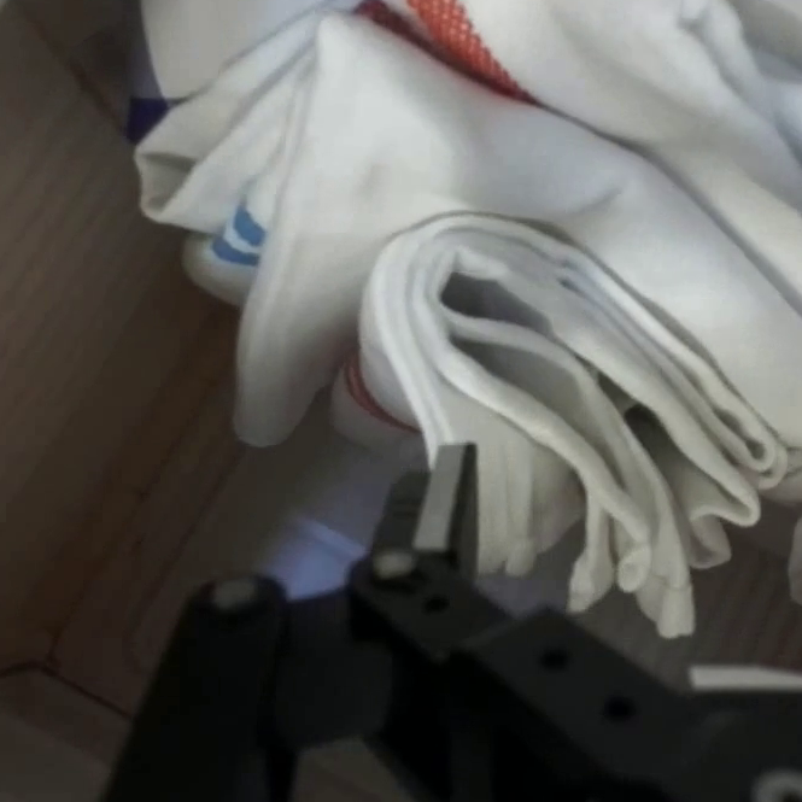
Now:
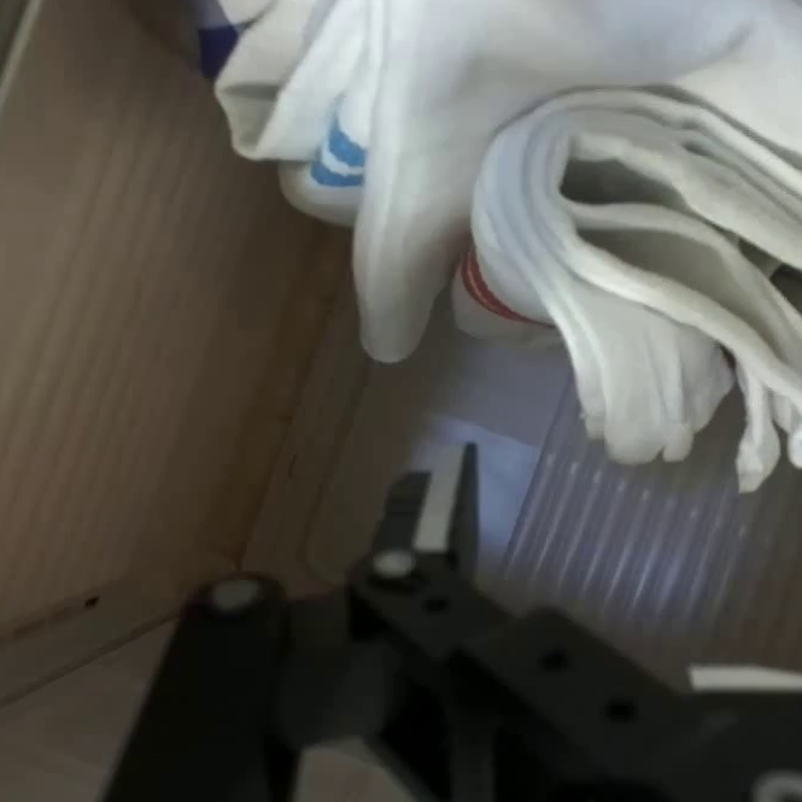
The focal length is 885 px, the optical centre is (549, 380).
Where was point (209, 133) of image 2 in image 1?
[121, 195]
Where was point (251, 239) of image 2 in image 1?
[143, 307]
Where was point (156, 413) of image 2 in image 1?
[1, 462]
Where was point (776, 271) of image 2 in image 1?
[629, 410]
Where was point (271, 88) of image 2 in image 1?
[188, 161]
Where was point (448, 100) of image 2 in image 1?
[348, 199]
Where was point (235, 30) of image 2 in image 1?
[166, 104]
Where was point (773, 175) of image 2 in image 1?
[634, 320]
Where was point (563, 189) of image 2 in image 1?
[443, 298]
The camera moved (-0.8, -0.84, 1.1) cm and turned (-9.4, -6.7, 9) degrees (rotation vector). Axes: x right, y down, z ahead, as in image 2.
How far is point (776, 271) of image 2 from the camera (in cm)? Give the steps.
Match in image 1: (629, 410)
Lens distortion: small
Corrected for the turn = (629, 410) rotated by (9.4, 6.7, -9) degrees = (728, 242)
Disparity in x = 728 - 776 = -48 px
Pixels from centre = 728 - 549 = 179 px
Depth = (focal length * move right - pixels from centre * move ahead) / disparity = (885 * (-0.8) - 179 * 1.1) / (-48) = (-708 - 196.9) / (-48) = -904.9 / (-48) = 18.9 cm
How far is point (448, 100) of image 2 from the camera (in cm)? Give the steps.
Match in image 1: (348, 199)
Lens distortion: small
Corrected for the turn = (348, 199) rotated by (9.4, 6.7, -9) degrees = (410, 74)
Disparity in x = 410 - 448 = -38 px
Pixels from centre = 410 - 549 = -139 px
Depth = (focal length * move right - pixels from centre * move ahead) / disparity = (885 * (-0.8) - (-139) * 1.1) / (-38) = (-708 - (-152.9)) / (-38) = -555.1 / (-38) = 14.6 cm
